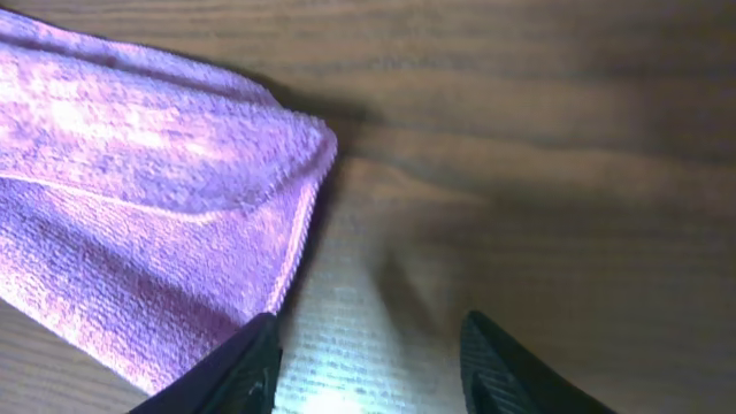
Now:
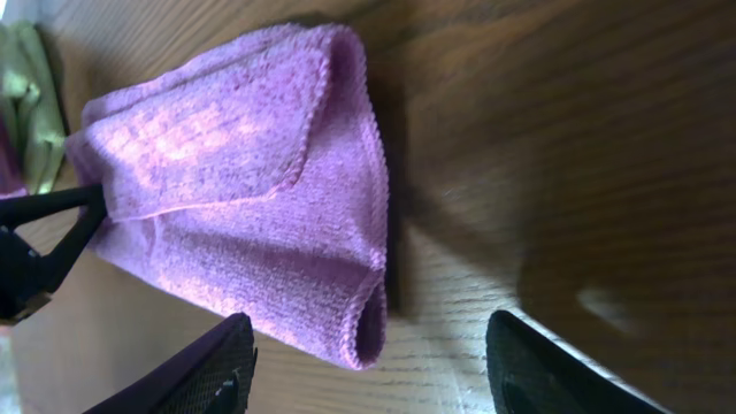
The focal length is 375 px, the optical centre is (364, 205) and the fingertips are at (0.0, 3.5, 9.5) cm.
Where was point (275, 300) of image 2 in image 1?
[142, 338]
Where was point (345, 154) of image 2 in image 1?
[268, 224]
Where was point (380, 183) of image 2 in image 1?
[290, 263]
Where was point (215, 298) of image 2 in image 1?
[54, 309]
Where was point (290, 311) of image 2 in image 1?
[158, 355]
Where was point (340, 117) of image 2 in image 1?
[284, 190]
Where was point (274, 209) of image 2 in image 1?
[167, 238]
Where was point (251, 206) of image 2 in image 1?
[140, 222]
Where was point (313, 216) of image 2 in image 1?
[210, 262]
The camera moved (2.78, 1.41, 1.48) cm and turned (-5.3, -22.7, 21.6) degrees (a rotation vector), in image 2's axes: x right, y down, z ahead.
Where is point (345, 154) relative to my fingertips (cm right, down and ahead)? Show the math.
Same point in image 1: (268, 224)
Lens distortion: small
Without the rotation = (268, 224) rotated by (5.3, 22.7, -21.6) degrees = (423, 195)
Parallax in x = 423 − 345 = 78 px
Pixels from centre = 423 − 364 = 59 px
Depth = (focal length × move right − pixels from centre × move ahead) / parallax = (375 × 2.78 − 59 × 1.48) / 78 = (1042.5 − 87.32) / 78 = 955.18 / 78 = 12.2 cm
Right of the camera = (x − centre x) × depth / focal length = (345 − 364) × 12.2 / 375 = -0.6 cm
Down from the camera = (y − centre y) × depth / focal length = (154 − 205) × 12.2 / 375 = -1.7 cm
Offset = (right, down, depth) − fingertips = (-0.6, -1.7, 12.2) − (0.0, 3.5, 9.5) = (-0.6, -5.2, 2.7) cm
Between the fingers? no
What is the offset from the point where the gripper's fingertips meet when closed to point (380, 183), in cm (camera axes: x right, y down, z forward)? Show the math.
Same point in image 1: (290, 263)
Lens distortion: small
Without the rotation = (290, 263) rotated by (5.3, 22.7, -21.6) degrees = (457, 224)
Parallax in x = 457 − 380 = 77 px
Pixels from centre = 457 − 364 = 93 px
Depth = (focal length × move right − pixels from centre × move ahead) / parallax = (375 × 2.78 − 93 × 1.48) / 77 = (1042.5 − 137.64) / 77 = 904.86 / 77 = 11.8 cm
Right of the camera = (x − centre x) × depth / focal length = (380 − 364) × 11.8 / 375 = 0.5 cm
Down from the camera = (y − centre y) × depth / focal length = (183 − 205) × 11.8 / 375 = -0.7 cm
Offset = (right, down, depth) − fingertips = (0.5, -0.7, 11.8) − (0.0, 3.5, 9.5) = (0.5, -4.2, 2.3) cm
Between the fingers? no
